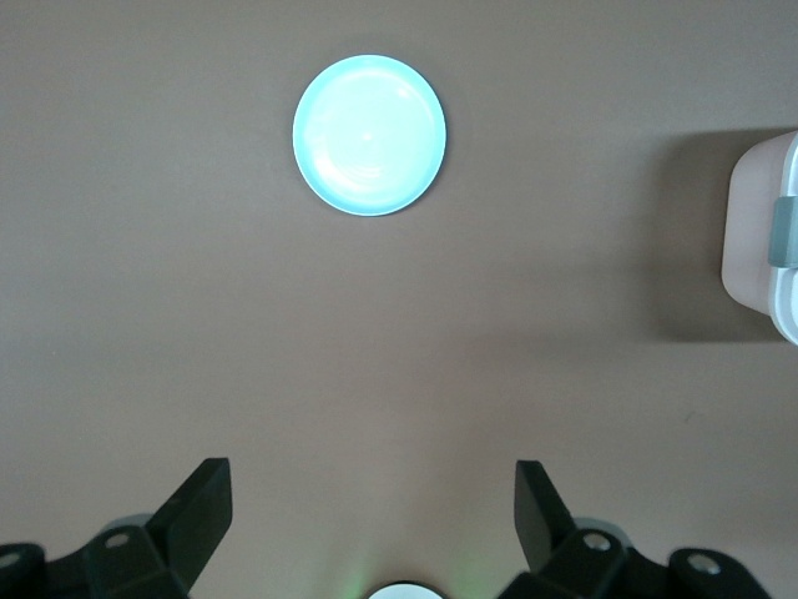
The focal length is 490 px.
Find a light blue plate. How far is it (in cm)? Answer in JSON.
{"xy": [369, 125], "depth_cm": 58.9}
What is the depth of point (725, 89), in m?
0.558
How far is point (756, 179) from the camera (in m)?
0.507
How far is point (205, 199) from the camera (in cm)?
62.6
